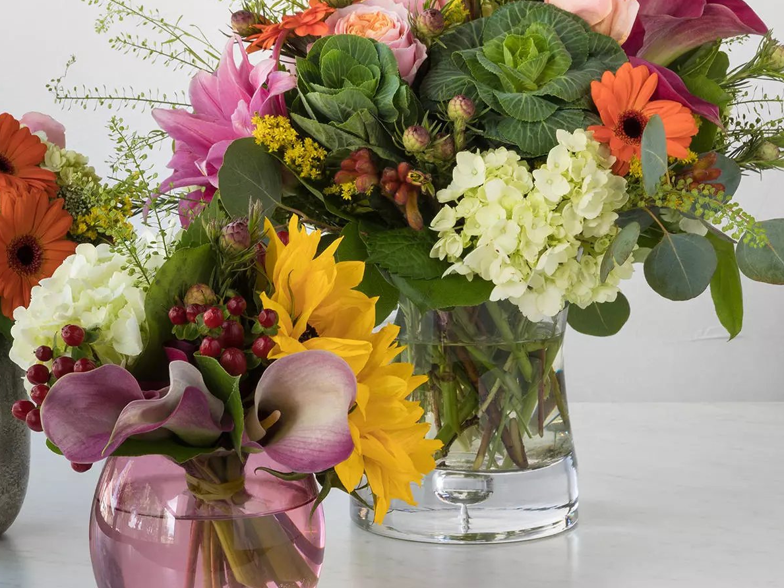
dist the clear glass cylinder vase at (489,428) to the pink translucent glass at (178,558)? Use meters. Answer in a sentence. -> The vector from the clear glass cylinder vase at (489,428) to the pink translucent glass at (178,558) has a length of 0.270 m.
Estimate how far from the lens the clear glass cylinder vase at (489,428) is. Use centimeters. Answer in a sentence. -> Measured from the camera, the clear glass cylinder vase at (489,428) is 109.6 cm away.
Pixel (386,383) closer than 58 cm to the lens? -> no
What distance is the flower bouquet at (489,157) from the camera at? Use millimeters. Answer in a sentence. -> The range from the camera to the flower bouquet at (489,157) is 994 mm.
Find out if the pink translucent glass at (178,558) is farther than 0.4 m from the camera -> yes
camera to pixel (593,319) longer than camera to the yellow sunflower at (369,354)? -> yes
